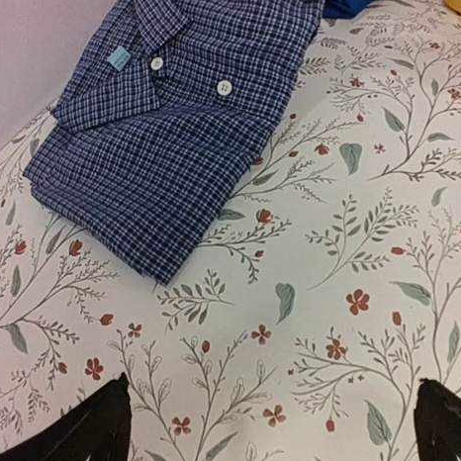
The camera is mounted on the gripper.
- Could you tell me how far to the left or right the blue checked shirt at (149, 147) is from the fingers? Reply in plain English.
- The side offset from the fingertips to the blue checked shirt at (149, 147) works out to 102 mm left.
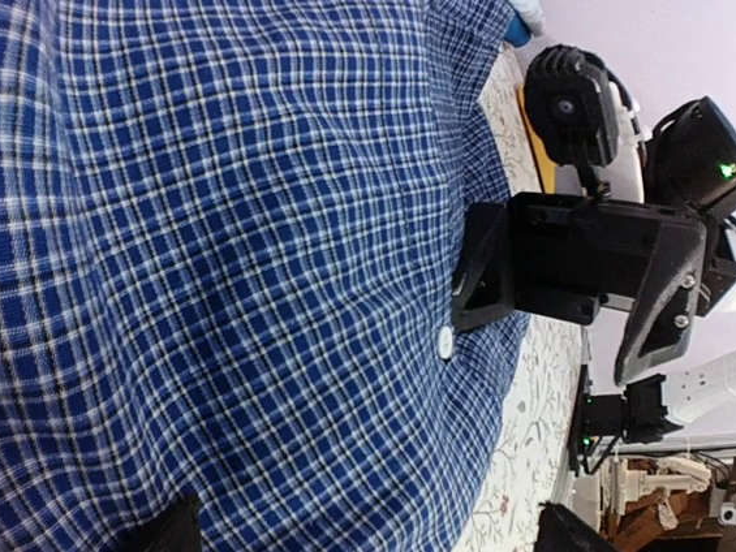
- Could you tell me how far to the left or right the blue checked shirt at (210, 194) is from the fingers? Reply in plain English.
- The side offset from the fingertips to the blue checked shirt at (210, 194) works out to 37 mm left.
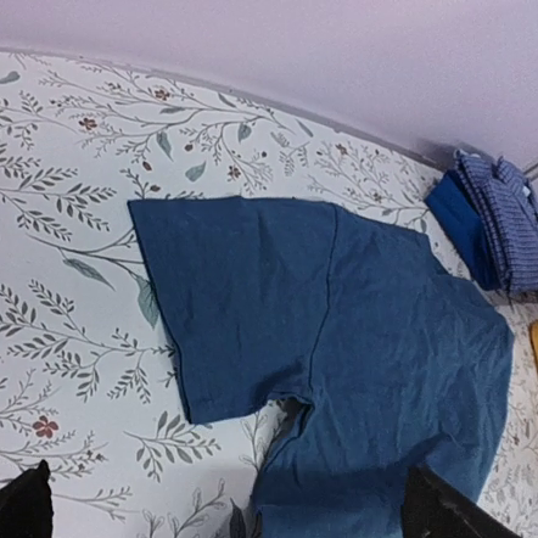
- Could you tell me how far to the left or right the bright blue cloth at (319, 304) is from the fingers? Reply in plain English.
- The side offset from the fingertips to the bright blue cloth at (319, 304) works out to 82 mm right.
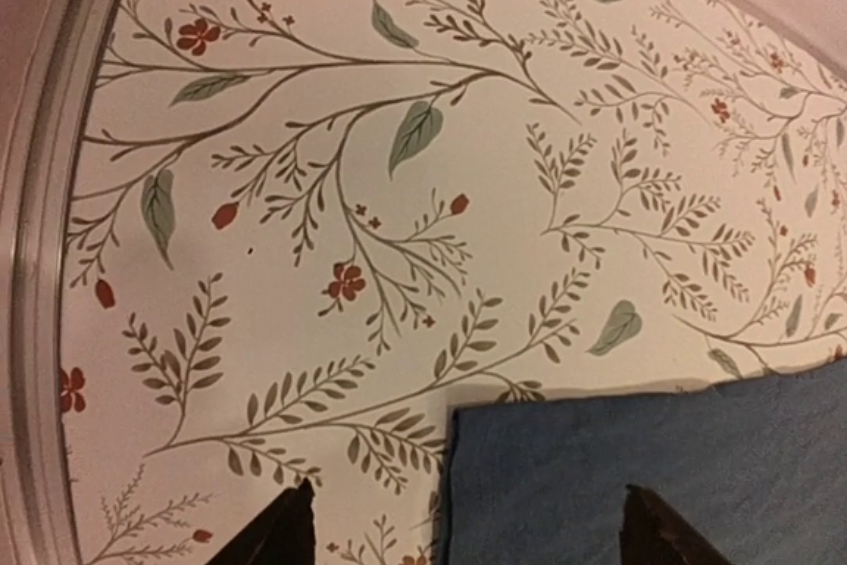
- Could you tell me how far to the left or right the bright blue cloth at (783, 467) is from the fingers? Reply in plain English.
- The side offset from the fingertips to the bright blue cloth at (783, 467) works out to 199 mm right.
